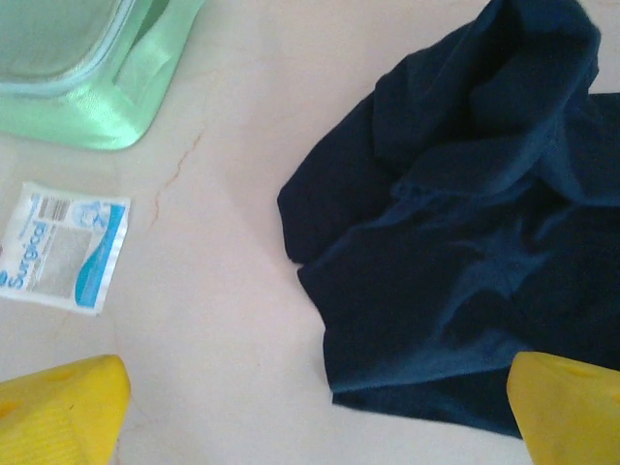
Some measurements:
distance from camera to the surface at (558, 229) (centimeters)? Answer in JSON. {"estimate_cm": 27.5}
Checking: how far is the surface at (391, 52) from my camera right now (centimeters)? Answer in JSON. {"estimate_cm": 34.1}
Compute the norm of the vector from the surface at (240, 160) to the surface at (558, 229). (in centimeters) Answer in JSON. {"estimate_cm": 25.2}
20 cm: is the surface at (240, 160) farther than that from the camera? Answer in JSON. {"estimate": true}
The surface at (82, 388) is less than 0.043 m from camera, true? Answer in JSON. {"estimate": false}
